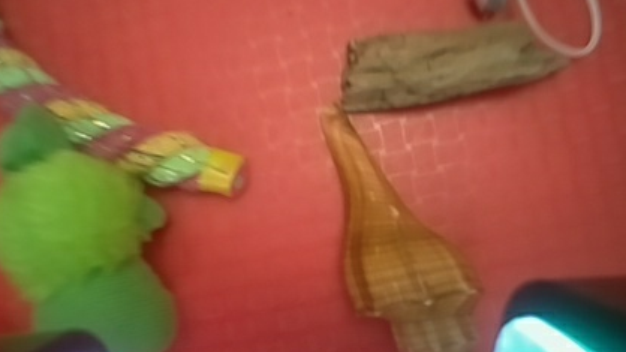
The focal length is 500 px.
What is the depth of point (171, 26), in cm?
15.7
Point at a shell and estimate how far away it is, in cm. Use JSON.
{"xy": [396, 256], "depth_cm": 12.6}
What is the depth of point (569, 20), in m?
0.152
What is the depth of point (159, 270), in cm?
15.4
